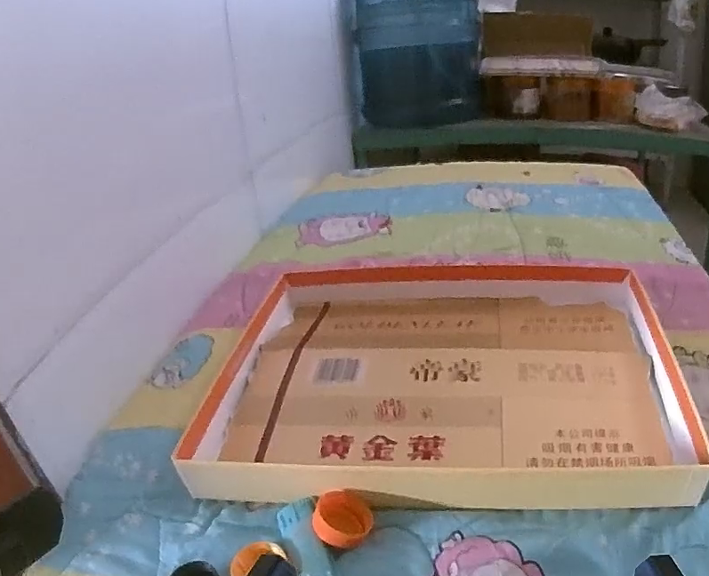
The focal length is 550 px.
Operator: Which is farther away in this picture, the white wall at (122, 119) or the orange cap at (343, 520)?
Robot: the white wall
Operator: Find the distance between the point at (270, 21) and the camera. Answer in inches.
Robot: 28.6 in
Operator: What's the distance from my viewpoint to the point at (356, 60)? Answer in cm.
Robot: 115.9 cm
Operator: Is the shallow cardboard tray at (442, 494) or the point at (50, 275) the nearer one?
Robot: the shallow cardboard tray at (442, 494)
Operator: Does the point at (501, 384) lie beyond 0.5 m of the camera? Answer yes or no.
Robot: no
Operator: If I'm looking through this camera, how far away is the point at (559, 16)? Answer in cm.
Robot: 107.3 cm
